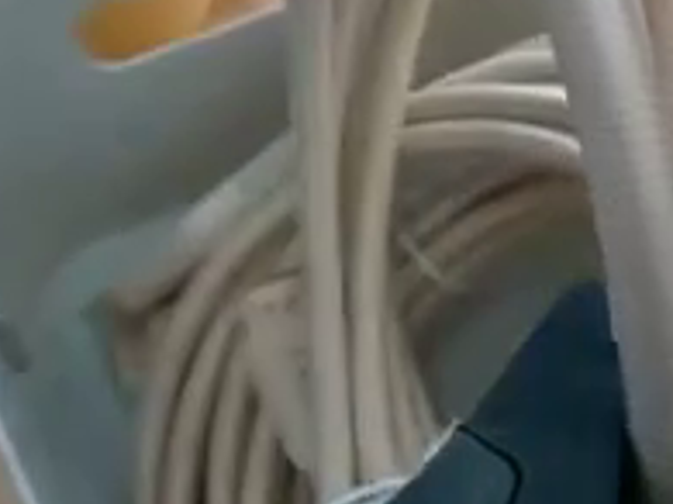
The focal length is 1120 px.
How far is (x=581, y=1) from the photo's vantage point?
0.08m

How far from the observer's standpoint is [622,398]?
0.08 metres

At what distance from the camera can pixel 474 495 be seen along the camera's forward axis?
67 mm

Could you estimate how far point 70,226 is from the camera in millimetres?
223

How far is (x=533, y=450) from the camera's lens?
73 mm

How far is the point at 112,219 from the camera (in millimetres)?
227

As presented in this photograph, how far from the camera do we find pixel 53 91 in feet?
0.70

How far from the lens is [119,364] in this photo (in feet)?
0.69

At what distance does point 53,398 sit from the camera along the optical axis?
20.8 centimetres
